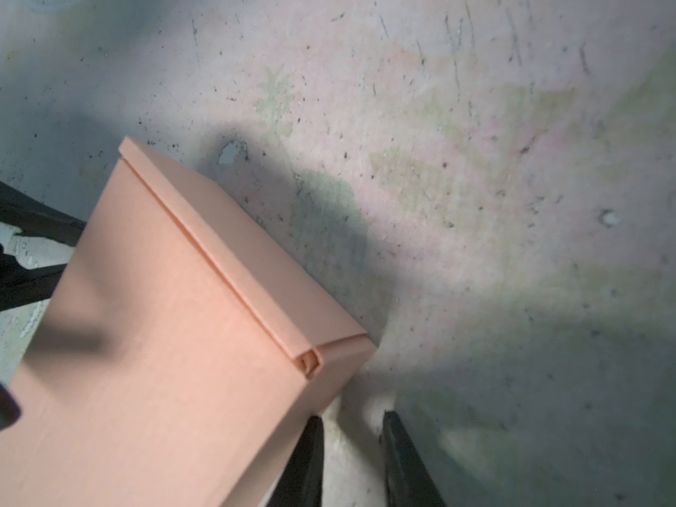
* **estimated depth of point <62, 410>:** 4.1 inches
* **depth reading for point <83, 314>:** 4.2 inches
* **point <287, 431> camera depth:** 3.0 inches
